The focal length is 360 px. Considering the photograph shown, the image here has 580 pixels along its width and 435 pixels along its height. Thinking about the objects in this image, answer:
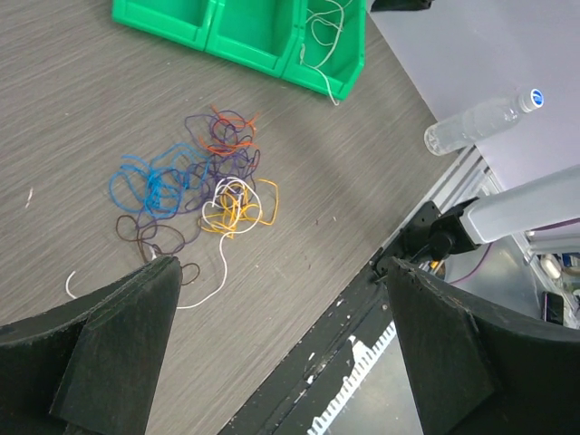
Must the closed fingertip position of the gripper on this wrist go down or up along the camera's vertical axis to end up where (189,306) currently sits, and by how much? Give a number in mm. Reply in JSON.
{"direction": "down", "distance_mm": 97}

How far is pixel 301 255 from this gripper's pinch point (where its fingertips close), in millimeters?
410

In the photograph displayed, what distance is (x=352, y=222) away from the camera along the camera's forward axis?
2.004 feet

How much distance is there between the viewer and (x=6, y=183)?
0.400 metres

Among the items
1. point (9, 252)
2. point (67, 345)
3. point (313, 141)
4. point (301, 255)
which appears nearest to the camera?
point (67, 345)

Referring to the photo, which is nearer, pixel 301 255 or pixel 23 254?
pixel 23 254

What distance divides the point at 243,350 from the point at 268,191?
23.3 cm

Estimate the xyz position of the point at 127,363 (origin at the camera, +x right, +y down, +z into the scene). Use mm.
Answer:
(-46, 40, 99)

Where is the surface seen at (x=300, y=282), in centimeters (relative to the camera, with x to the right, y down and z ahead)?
(1.5, 9.7, 54.9)

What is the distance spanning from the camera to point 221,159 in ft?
1.704

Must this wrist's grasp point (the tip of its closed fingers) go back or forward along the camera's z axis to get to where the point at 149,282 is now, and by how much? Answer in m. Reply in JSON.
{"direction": "back", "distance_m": 0.035}

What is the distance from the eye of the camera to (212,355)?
47.3 centimetres

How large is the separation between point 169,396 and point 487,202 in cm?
49.3

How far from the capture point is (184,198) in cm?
48.9

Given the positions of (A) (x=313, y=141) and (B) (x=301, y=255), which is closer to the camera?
(B) (x=301, y=255)

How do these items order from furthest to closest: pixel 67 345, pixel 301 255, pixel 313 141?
pixel 313 141, pixel 301 255, pixel 67 345

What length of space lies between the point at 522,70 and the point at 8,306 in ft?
2.763

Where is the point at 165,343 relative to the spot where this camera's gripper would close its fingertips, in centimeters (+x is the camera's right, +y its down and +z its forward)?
(-4.3, 2.7, -1.9)

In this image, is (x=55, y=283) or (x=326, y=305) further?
(x=326, y=305)

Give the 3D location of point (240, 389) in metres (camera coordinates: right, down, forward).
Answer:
(-0.069, 0.232, 0.483)

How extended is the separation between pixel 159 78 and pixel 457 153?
0.611 meters

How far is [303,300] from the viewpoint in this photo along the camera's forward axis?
21.50 inches

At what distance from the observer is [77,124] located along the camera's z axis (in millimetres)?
441

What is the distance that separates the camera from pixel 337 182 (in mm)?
609

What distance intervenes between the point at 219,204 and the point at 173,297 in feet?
1.246

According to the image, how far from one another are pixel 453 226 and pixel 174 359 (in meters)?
0.436

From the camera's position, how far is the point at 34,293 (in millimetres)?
396
